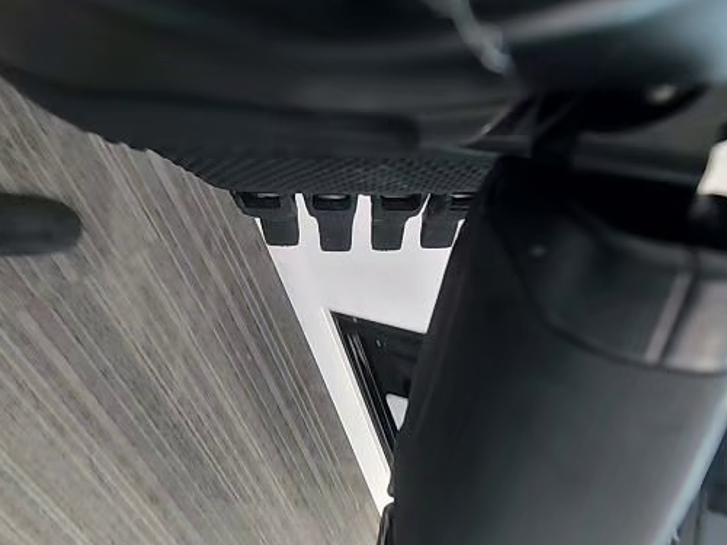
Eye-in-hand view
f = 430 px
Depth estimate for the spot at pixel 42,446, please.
56.8 centimetres

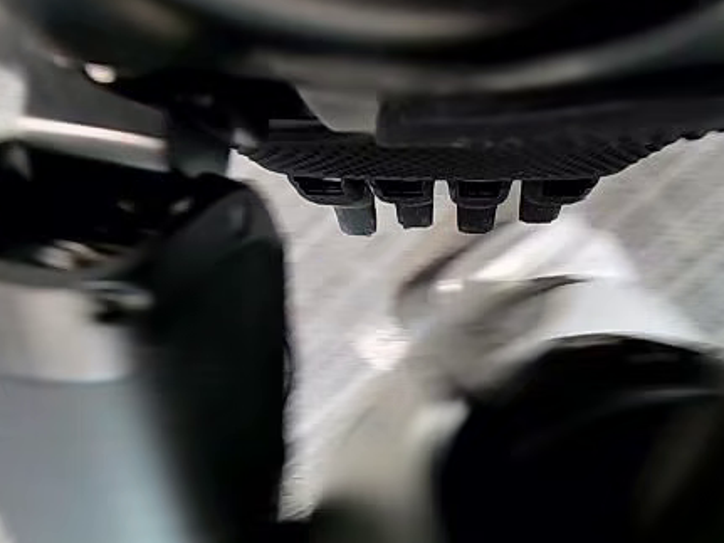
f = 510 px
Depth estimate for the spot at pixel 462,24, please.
4.6 centimetres

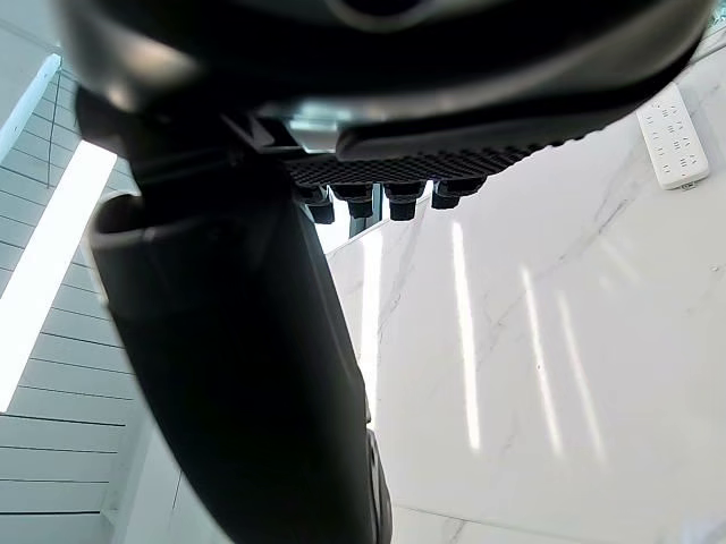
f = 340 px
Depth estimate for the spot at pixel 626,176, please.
68.9 centimetres

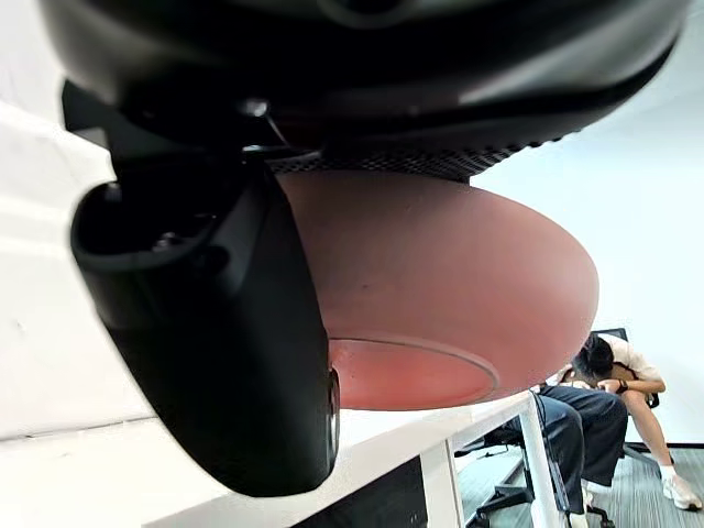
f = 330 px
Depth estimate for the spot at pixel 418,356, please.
15.9 centimetres

